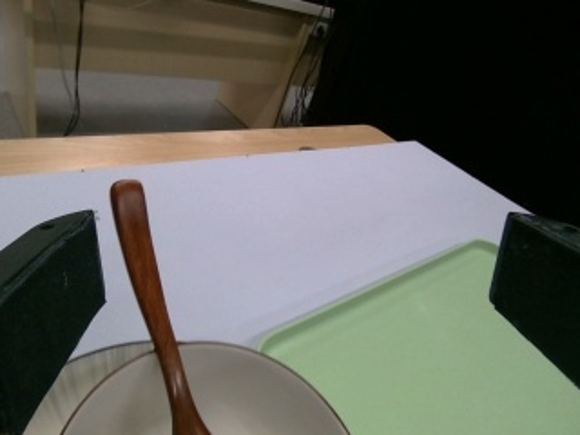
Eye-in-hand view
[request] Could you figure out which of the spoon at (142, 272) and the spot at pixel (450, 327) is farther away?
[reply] the spot at pixel (450, 327)
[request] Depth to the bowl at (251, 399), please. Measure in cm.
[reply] 18 cm
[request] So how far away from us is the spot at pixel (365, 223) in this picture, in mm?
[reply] 455 mm
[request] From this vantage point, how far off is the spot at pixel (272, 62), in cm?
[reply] 189 cm
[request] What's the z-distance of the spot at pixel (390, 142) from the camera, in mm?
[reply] 765 mm
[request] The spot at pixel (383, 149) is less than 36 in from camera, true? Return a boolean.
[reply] true
